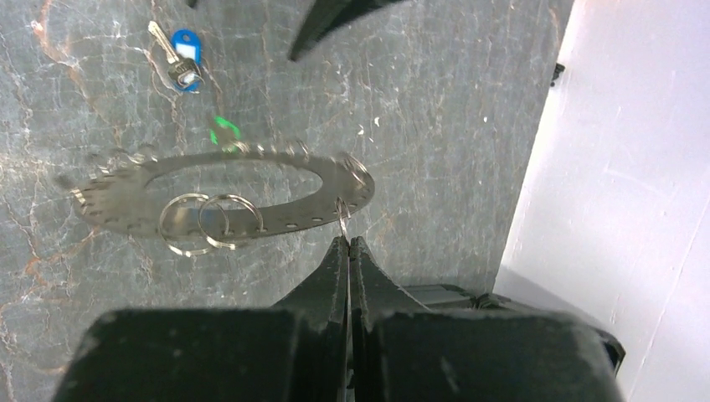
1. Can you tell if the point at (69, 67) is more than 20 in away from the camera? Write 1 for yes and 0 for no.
0
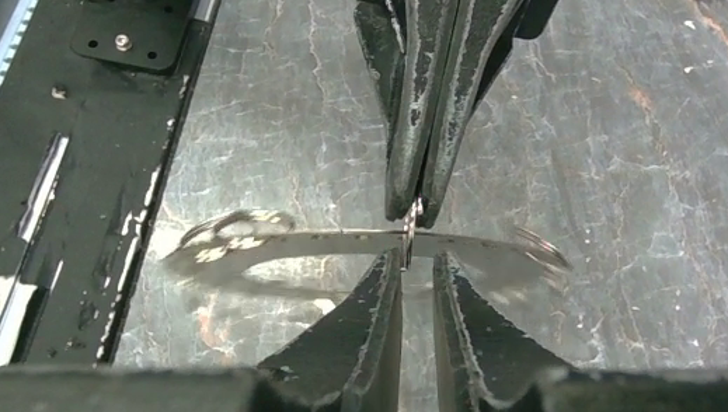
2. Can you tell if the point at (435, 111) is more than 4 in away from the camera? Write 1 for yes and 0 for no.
1
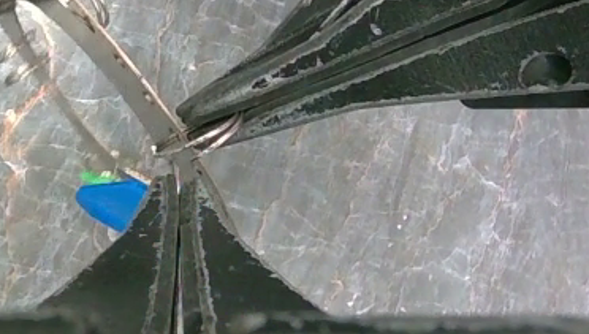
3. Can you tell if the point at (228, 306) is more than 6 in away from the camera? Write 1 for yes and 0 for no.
0
